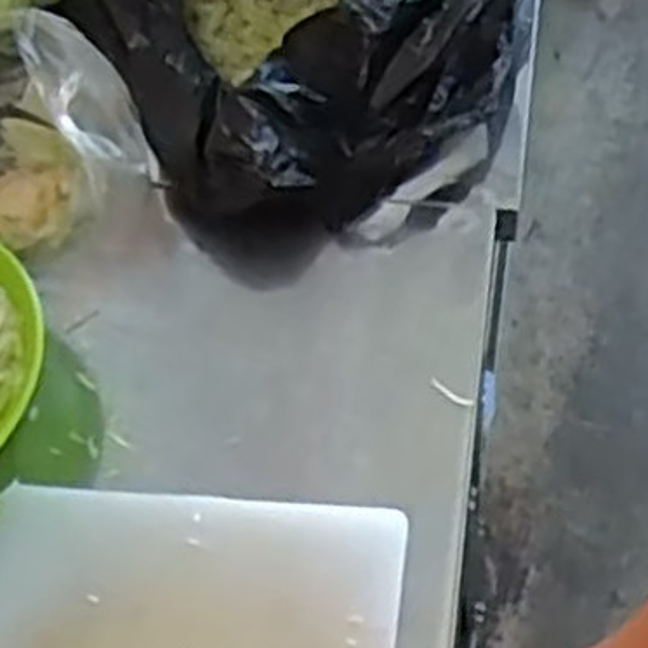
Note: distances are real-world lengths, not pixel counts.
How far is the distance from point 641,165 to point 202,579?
3.758 ft

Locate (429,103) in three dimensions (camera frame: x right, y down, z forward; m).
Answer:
(0.062, -0.129, 0.707)

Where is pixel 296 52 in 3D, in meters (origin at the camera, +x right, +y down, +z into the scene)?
(-0.016, -0.154, 0.694)

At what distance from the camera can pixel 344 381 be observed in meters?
0.65

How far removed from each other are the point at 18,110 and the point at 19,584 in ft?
0.93

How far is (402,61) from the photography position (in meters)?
0.69

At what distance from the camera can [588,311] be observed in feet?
4.93

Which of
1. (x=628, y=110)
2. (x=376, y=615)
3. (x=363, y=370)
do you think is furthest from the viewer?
(x=628, y=110)

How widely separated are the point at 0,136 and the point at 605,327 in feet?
3.06

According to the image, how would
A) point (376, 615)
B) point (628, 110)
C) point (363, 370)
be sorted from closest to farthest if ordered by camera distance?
point (376, 615) < point (363, 370) < point (628, 110)

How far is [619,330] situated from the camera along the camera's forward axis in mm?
1484

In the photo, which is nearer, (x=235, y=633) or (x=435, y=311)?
(x=235, y=633)

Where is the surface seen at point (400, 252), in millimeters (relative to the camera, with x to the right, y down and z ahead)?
(43, -41, 692)

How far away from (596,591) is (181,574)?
2.796 ft

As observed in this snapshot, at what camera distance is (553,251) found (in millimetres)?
1555

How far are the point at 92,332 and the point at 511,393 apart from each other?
0.86 meters

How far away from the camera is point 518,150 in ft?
2.42

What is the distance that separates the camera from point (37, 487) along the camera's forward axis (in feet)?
2.08

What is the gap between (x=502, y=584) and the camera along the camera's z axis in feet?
4.44

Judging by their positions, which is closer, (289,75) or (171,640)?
(171,640)

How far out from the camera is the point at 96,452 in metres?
0.65

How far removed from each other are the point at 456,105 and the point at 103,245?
0.718 feet

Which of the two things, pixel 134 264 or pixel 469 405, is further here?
pixel 134 264
